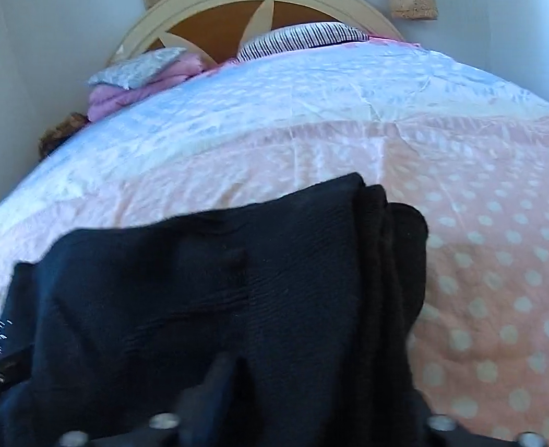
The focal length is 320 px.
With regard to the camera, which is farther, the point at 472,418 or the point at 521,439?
the point at 472,418

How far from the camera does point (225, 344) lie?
0.110 meters

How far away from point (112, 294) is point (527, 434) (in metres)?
0.165

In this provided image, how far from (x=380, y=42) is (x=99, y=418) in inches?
55.67

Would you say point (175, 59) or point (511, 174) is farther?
point (175, 59)

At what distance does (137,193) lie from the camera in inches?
13.52

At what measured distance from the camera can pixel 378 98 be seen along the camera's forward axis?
429mm

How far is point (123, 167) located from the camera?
0.465 m

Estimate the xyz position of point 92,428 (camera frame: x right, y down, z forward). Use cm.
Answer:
(-7.5, 7.7, 9.3)

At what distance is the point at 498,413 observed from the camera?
3.18 inches

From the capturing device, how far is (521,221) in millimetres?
148

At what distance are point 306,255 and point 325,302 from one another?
1.9cm

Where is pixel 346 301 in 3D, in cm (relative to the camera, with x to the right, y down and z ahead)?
(2.2, 2.3, 9.3)

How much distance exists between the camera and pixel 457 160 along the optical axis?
22.5cm

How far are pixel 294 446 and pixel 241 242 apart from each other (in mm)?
83

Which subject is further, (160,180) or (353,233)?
(160,180)

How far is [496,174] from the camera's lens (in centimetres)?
19.5

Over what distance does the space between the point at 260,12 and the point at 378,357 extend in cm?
177.8

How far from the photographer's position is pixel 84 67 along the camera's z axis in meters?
1.549

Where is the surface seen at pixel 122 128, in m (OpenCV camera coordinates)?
(-0.420, -0.276, 0.797)

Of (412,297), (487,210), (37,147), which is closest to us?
(412,297)

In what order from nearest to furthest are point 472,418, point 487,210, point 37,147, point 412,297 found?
point 472,418
point 412,297
point 487,210
point 37,147

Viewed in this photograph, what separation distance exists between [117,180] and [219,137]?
6.16 inches
